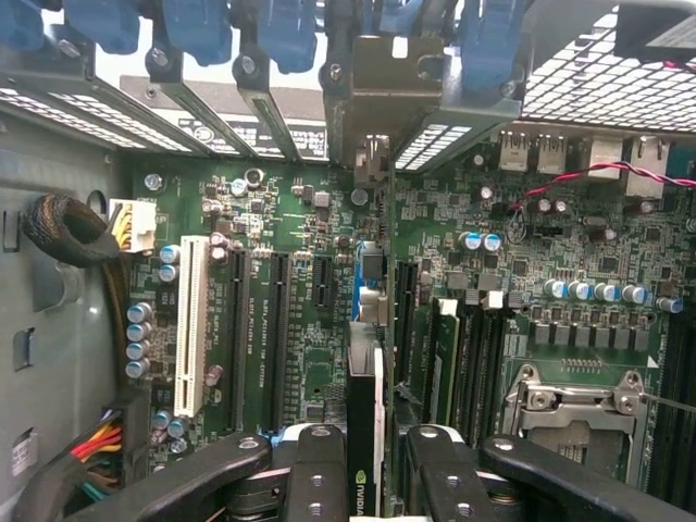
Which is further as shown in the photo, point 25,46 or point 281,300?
point 281,300

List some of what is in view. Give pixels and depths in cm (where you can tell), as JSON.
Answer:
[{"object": "gpu", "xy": [365, 382]}, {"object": "motherboard", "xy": [522, 282], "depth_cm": 21.5}]

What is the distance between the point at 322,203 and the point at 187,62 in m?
0.12

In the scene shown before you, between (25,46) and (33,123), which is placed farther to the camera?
(33,123)

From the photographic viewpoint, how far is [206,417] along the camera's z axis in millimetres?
215

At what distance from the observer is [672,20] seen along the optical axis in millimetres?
70

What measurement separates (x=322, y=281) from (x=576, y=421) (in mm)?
150

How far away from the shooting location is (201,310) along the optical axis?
206 mm

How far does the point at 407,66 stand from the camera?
0.322 ft

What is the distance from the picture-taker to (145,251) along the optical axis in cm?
20.6

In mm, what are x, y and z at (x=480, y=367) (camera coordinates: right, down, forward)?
(67, 51, 215)

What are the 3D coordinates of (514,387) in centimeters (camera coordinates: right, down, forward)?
(8.6, 6.2, 21.7)

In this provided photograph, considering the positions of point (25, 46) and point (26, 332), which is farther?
point (26, 332)

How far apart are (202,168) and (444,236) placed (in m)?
0.12

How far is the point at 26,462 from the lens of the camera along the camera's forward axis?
157mm

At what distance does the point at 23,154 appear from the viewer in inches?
5.68

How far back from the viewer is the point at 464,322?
0.21 meters
